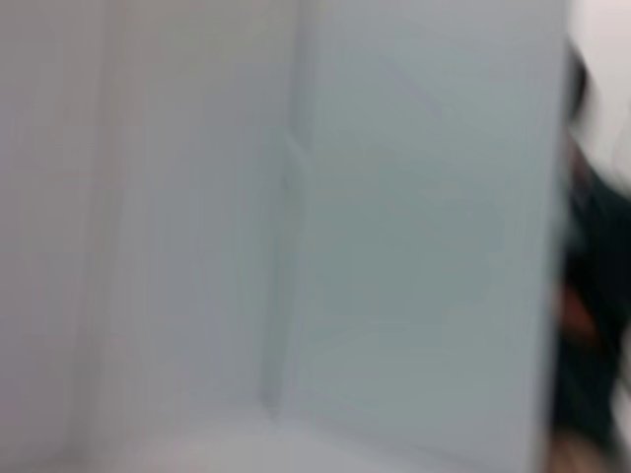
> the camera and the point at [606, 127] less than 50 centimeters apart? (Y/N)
N
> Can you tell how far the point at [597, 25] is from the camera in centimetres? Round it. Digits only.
121
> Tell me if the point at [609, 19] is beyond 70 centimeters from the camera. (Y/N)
Y
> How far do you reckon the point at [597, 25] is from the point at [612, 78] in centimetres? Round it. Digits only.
11
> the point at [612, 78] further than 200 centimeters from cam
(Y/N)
N
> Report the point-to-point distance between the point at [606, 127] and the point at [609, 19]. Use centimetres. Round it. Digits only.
22
